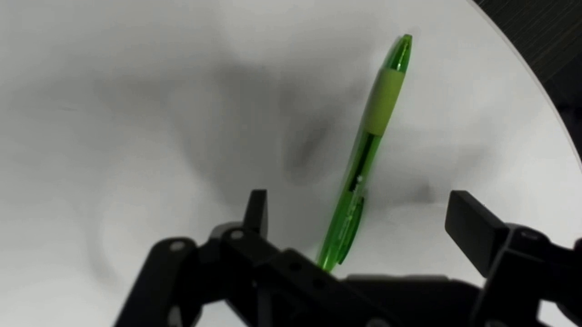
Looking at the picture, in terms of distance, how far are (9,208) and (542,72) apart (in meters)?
1.22

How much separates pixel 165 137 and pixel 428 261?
157 millimetres

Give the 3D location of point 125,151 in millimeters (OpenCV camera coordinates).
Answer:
(-86, -7, 170)

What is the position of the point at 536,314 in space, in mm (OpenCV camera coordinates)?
(53, 33, 73)

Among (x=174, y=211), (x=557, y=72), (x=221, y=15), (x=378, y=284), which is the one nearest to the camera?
(x=378, y=284)

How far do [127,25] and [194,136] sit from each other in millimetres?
59

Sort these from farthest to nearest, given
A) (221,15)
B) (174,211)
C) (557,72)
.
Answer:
1. (557,72)
2. (174,211)
3. (221,15)

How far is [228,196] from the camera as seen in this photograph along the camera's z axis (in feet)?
0.58

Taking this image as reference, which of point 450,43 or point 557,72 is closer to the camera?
point 450,43

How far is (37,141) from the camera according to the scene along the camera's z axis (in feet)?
0.55

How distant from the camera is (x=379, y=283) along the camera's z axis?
0.310 feet

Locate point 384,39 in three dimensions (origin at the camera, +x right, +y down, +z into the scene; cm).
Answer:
(4.3, -5.9, 15.7)

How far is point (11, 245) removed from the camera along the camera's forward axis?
0.18m

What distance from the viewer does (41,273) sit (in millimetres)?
190

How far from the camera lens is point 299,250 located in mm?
185

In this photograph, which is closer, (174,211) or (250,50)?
(250,50)

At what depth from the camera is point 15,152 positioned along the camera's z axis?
0.559 ft

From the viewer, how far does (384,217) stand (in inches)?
7.10

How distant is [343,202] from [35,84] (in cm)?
16.2

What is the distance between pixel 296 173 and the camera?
0.17m

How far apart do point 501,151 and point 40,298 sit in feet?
0.88

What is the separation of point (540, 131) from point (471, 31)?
63mm
